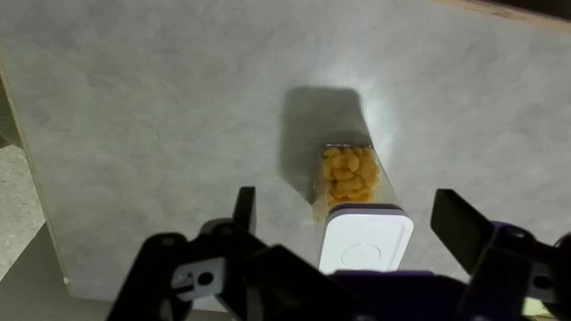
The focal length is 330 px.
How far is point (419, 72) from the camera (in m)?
0.451
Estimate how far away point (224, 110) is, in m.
0.485
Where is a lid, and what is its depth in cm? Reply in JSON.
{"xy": [367, 232], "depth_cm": 40.5}
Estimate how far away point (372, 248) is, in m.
0.423
